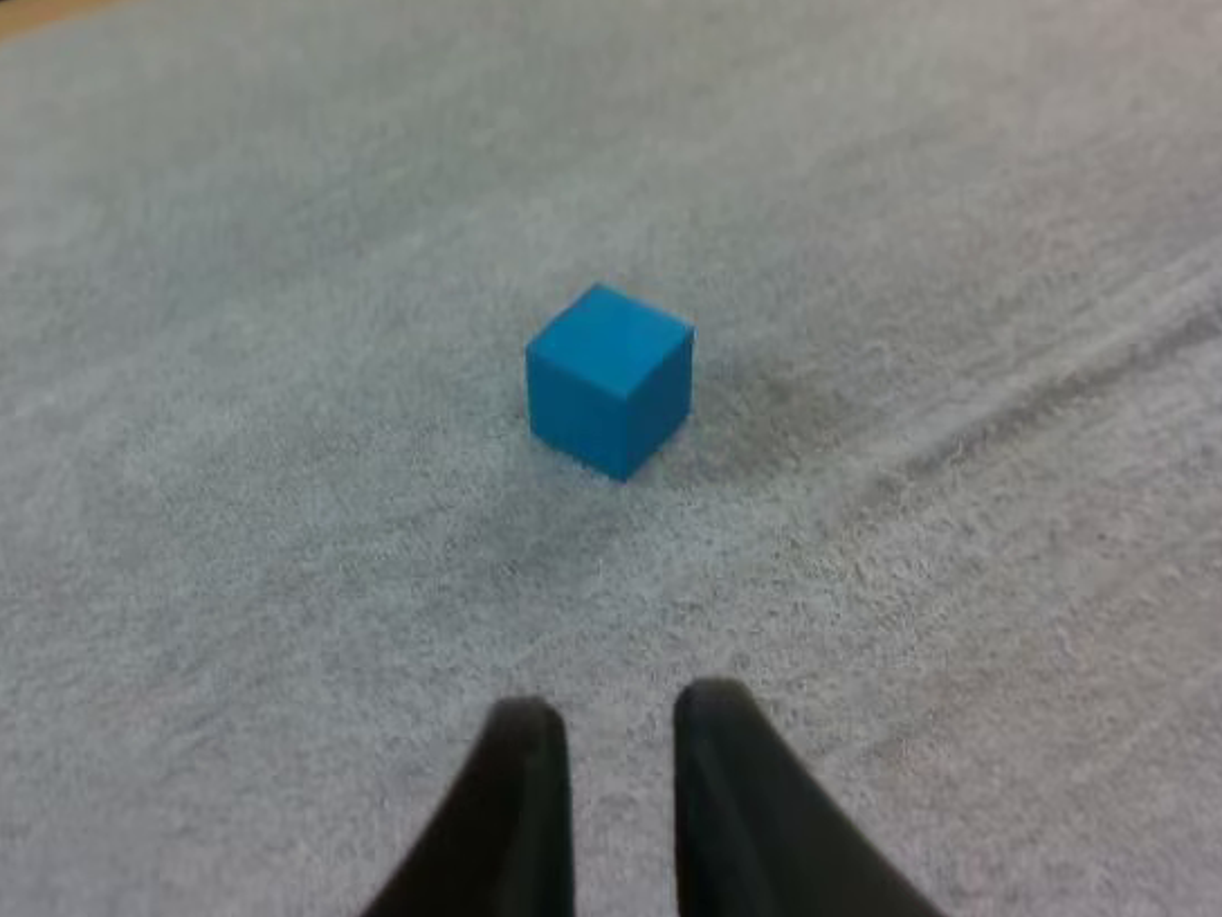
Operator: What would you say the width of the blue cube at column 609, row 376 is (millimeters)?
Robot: 54 millimeters.
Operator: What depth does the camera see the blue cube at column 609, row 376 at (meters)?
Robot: 0.38 meters.
